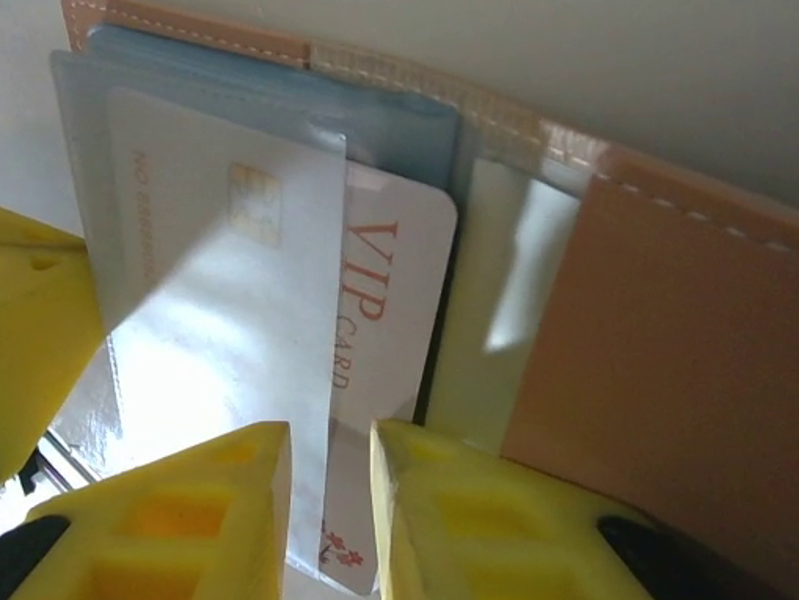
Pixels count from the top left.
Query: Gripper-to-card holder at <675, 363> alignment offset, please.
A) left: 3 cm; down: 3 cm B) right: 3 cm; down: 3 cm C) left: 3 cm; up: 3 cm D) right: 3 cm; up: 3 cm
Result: D)
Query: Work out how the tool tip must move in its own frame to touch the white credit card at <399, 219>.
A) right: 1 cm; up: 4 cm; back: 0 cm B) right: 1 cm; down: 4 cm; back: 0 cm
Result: A)
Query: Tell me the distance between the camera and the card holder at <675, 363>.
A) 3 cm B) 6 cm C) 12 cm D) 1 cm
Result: B)
